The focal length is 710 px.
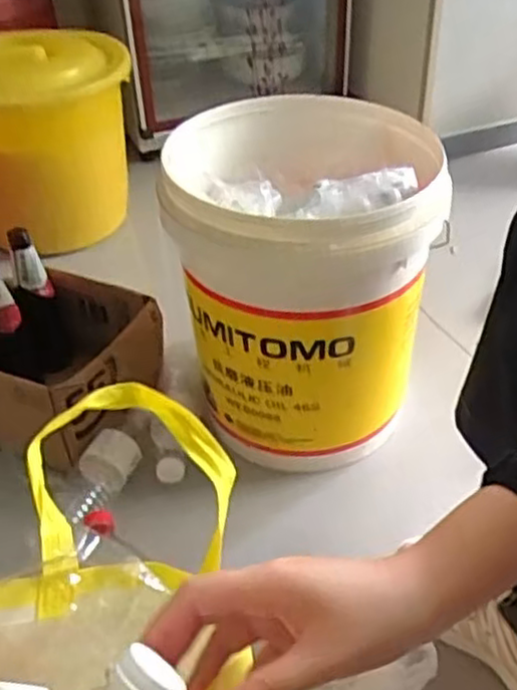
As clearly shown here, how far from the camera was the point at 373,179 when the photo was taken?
686 mm

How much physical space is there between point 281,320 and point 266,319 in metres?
0.016

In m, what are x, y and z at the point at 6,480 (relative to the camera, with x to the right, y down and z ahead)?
(-0.315, 0.171, 0.927)

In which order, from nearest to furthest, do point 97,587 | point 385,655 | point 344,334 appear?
point 385,655 → point 97,587 → point 344,334

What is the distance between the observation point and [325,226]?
0.640 m

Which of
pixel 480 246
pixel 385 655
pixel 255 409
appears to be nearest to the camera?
pixel 385 655

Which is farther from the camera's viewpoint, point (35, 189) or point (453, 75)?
point (453, 75)

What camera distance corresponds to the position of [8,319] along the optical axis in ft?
3.010

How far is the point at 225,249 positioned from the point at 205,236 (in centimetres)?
2.3

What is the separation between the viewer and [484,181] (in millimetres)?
1408

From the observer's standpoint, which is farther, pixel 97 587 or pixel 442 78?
pixel 442 78

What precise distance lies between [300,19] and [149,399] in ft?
3.610

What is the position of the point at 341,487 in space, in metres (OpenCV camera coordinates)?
(0.115, 0.195, 0.961)

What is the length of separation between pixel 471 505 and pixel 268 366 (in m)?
0.431

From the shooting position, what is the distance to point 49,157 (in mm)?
1131

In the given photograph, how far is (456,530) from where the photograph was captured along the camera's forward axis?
34.4 centimetres

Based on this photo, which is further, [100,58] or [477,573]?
[100,58]

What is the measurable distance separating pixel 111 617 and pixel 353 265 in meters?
0.370

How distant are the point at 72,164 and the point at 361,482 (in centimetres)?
67.8

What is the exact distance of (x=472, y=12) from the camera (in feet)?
4.075

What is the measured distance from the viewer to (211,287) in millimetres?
733

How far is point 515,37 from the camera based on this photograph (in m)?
1.321

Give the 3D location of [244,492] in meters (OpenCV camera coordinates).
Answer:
(-0.016, 0.182, 0.877)
